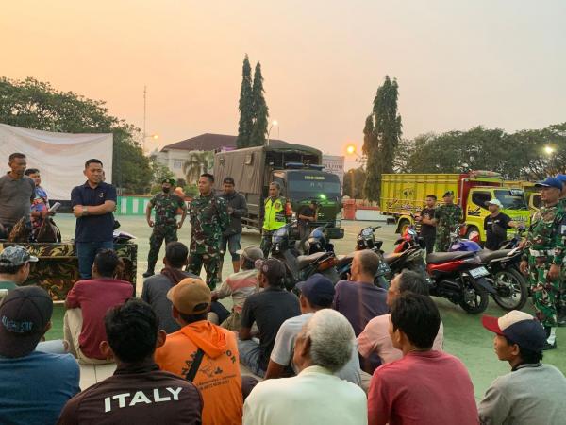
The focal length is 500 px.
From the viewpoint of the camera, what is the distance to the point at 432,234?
1013 cm

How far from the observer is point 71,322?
13.6 ft

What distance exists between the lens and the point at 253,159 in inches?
593

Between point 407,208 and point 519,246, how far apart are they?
39.2 ft

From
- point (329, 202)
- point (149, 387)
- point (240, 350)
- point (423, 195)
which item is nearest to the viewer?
point (149, 387)

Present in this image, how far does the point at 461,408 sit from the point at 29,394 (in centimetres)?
173

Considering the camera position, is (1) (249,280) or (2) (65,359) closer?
(2) (65,359)

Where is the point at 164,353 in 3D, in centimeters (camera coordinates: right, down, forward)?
(-57, 68, 241)

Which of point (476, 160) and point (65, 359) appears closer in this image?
point (65, 359)

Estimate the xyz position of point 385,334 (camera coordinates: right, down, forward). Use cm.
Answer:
(60, 72, 295)

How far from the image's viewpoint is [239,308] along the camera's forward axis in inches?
173

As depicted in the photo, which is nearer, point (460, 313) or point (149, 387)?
point (149, 387)

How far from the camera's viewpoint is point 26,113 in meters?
30.0

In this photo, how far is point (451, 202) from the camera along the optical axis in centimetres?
982

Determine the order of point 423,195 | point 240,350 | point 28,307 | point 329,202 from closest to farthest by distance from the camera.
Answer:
1. point 28,307
2. point 240,350
3. point 329,202
4. point 423,195

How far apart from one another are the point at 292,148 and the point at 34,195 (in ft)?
30.3

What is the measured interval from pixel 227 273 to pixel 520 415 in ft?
23.7

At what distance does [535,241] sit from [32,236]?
19.0 ft

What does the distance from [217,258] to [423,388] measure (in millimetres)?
5135

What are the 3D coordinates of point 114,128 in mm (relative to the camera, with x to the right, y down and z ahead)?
(-11079, -5493, 33094)

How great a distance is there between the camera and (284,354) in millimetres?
2895

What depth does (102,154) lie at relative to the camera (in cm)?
2072

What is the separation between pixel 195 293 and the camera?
2635 millimetres
